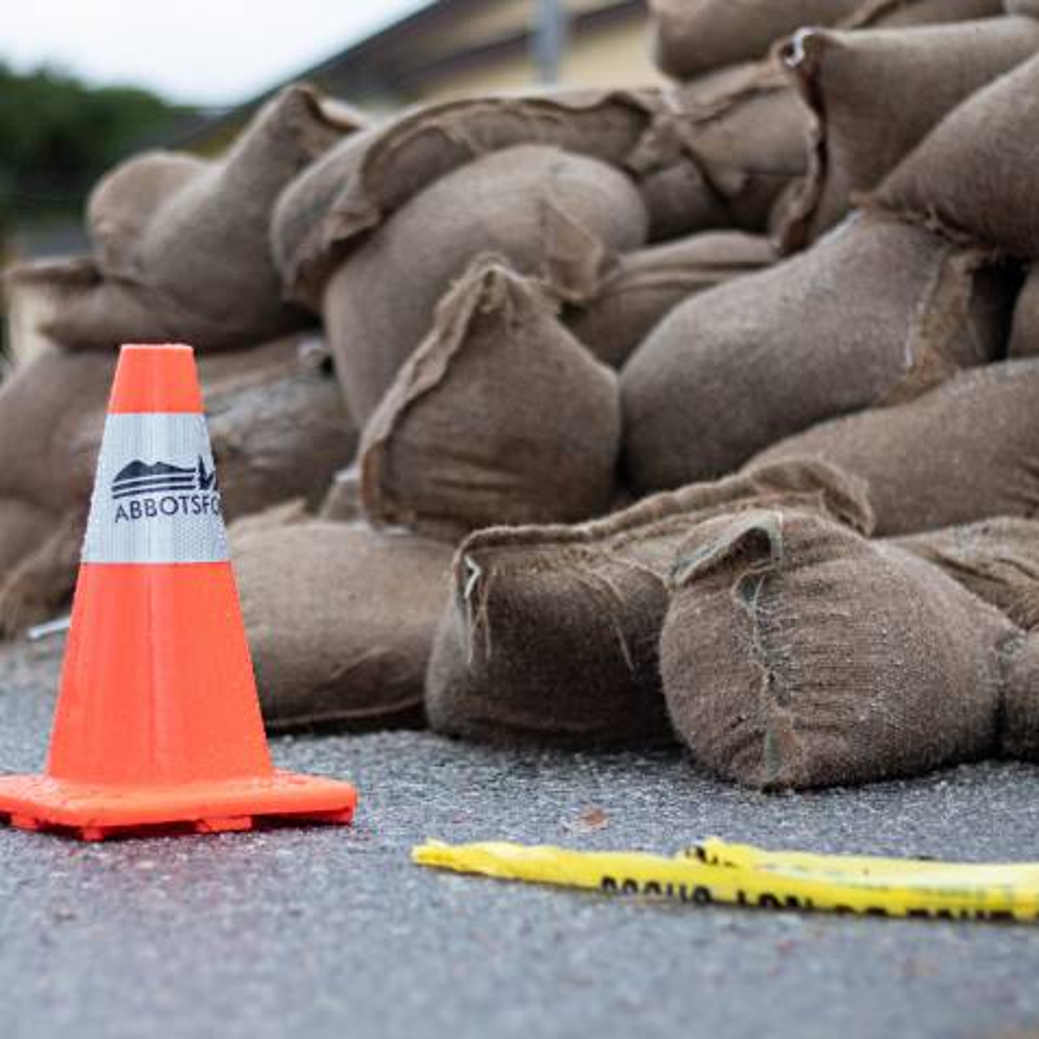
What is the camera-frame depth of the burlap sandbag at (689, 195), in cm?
575.8
